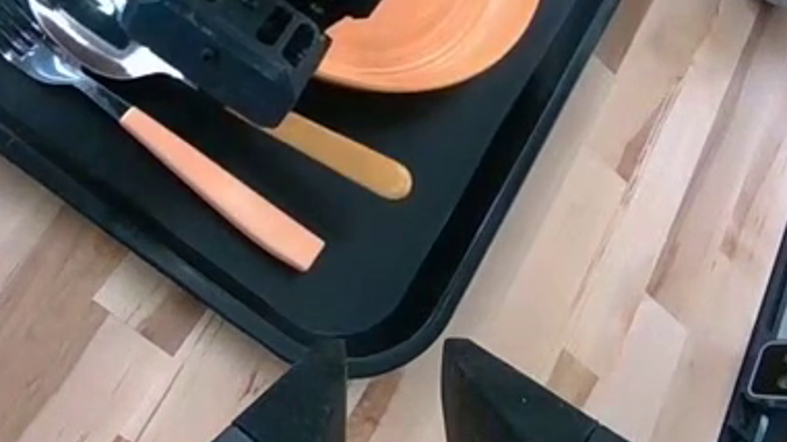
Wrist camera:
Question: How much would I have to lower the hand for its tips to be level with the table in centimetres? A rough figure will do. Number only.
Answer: 21

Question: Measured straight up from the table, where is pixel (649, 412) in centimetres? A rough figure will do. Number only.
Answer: 0

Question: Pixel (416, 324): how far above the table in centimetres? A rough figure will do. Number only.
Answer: 2

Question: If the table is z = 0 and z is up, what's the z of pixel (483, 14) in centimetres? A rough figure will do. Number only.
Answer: 2

